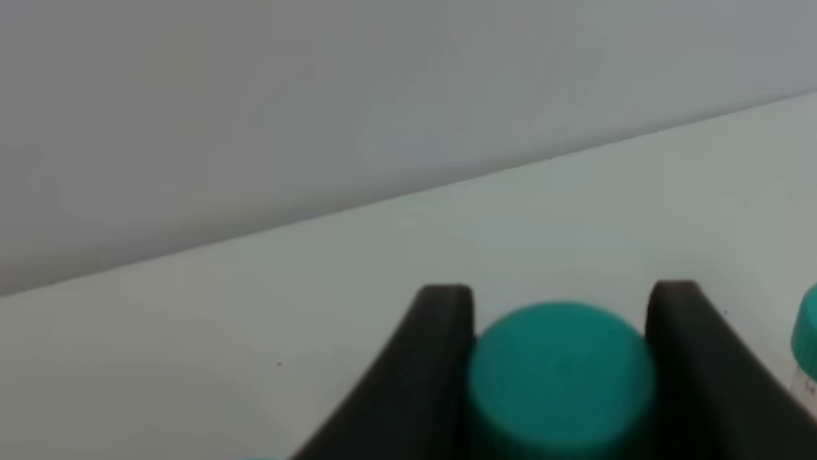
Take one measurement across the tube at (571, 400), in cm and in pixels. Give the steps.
True size ≈ 1.9 cm
Endpoints: (469, 400), (655, 400)
Size in the image = 655 − 469 = 186 px
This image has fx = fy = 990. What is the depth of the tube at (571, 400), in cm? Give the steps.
Depth = focal length × true size / size in the image = 990 × 1.9 / 186 = 10.1 cm
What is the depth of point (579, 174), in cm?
40.5
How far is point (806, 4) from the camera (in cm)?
43.3
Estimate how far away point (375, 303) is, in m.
0.342
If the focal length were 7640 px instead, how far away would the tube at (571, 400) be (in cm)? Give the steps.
Depth = focal length × true size / size in the image = 7640 × 1.9 / 186 = 78.0 cm
